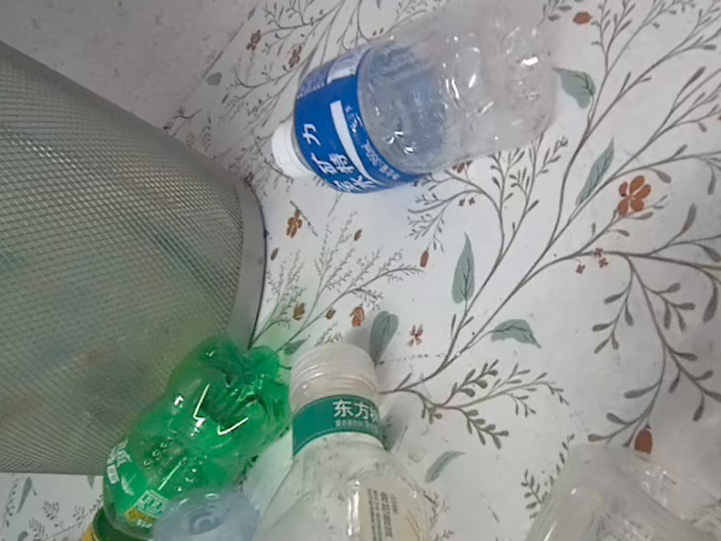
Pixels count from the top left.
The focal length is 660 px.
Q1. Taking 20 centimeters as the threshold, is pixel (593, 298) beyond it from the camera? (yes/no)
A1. yes

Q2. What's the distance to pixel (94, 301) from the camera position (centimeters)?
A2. 39.6

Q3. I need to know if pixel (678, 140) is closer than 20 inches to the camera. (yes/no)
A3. yes

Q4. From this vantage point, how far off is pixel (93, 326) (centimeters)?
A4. 39.8

